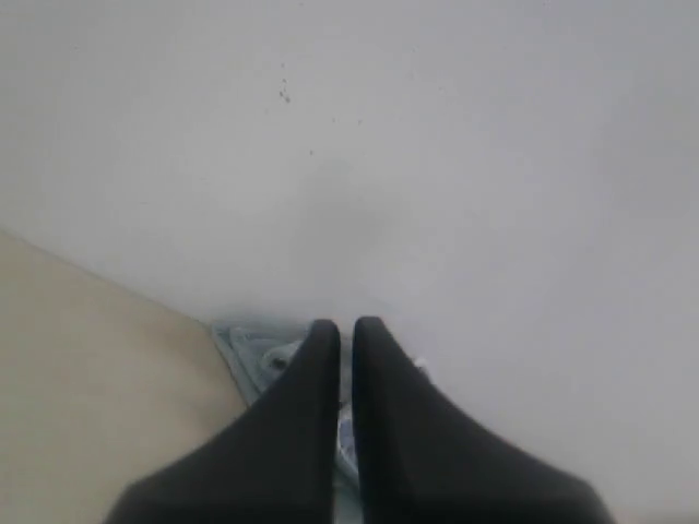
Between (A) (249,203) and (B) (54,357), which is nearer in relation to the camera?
(B) (54,357)

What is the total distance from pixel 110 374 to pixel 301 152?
0.327 m

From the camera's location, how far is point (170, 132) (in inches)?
24.87

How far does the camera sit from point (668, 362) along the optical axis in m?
0.897

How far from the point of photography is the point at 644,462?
3.302ft

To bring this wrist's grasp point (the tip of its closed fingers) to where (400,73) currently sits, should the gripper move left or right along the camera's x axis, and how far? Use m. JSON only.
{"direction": "right", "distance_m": 0.062}

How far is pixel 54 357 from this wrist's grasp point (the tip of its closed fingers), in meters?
0.497

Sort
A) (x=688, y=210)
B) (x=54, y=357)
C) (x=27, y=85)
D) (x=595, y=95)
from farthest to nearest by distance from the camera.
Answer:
1. (x=688, y=210)
2. (x=595, y=95)
3. (x=27, y=85)
4. (x=54, y=357)

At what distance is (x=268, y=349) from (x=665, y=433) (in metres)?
0.755

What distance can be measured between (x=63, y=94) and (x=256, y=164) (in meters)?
0.220

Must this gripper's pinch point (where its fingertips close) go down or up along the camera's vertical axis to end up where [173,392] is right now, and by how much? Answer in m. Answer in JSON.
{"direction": "down", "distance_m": 0.134}

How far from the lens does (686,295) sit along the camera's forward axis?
0.839m

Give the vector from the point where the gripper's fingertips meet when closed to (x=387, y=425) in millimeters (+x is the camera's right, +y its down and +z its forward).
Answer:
(4, -6, -46)

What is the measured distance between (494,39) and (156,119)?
40.9cm

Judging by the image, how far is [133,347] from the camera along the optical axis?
23.73 inches

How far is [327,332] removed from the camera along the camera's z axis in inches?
4.39

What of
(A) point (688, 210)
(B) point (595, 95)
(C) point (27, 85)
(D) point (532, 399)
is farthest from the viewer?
(D) point (532, 399)

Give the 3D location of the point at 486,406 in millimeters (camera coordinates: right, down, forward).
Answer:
(228, 277, 887)

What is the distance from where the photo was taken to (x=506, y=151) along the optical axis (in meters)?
0.708

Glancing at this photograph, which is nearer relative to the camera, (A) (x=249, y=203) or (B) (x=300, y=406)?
(B) (x=300, y=406)

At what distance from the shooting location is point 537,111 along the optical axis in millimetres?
693

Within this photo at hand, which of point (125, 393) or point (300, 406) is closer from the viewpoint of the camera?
point (300, 406)

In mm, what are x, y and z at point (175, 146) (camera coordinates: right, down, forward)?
(-204, -108, 638)

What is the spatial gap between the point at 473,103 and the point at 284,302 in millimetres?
363

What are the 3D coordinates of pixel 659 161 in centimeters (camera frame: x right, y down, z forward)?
(42.8, -10.6, 74.7)

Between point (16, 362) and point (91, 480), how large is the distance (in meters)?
0.136

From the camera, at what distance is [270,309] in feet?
2.440
